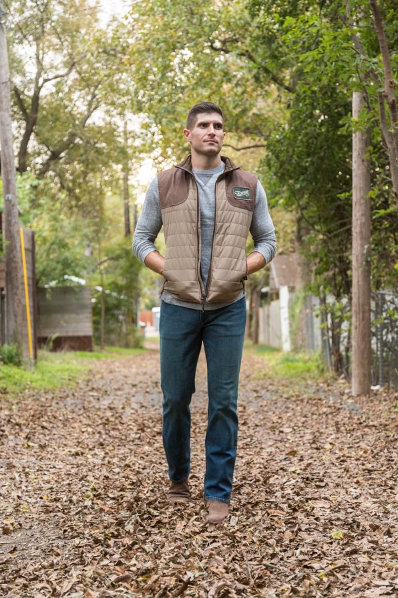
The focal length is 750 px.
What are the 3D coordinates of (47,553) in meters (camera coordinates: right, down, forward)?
(-0.76, 1.27, 3.72)

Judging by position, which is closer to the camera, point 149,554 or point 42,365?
point 149,554

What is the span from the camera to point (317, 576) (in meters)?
3.28

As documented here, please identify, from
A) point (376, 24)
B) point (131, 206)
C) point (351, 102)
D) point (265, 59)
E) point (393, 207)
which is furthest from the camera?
point (131, 206)

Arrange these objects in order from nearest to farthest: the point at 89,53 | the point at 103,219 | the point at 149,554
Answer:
1. the point at 149,554
2. the point at 89,53
3. the point at 103,219

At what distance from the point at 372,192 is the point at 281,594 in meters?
6.00

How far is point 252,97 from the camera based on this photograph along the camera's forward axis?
623 inches

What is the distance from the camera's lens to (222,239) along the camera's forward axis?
4047 mm

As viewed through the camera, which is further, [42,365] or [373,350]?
[42,365]

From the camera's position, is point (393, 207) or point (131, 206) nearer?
point (393, 207)

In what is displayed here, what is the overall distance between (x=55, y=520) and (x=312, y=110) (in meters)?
8.04

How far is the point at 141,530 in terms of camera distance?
3996 millimetres

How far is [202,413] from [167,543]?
17.7 feet

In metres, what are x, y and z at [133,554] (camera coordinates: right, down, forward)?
(-0.32, 1.24, 3.63)

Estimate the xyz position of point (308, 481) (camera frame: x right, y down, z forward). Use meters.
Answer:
(0.75, 1.25, 5.12)

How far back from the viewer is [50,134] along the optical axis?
886 inches

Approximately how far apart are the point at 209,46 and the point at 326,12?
18.6ft

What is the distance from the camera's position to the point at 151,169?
20.5 metres

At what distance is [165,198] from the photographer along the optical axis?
13.8 ft

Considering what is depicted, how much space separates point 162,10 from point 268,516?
1241 cm

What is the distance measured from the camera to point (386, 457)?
19.1 ft

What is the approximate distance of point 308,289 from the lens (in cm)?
1244

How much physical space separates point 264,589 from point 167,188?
2.18m
